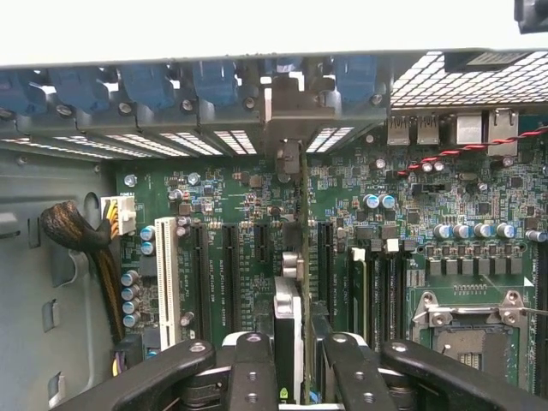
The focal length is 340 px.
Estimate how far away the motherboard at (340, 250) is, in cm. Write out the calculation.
Actual span ~ 27.1 cm
Opposite edges: (126, 235), (537, 264)
Span in the image = sqrt((537 - 126)**2 + (264 - 235)**2) = 412 px
Distance from the camera = focal length * actual span / span in the image = 340 * 27.1 / 412 = 22.4 cm
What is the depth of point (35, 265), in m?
0.157
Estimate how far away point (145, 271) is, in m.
0.219
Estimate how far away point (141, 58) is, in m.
0.068
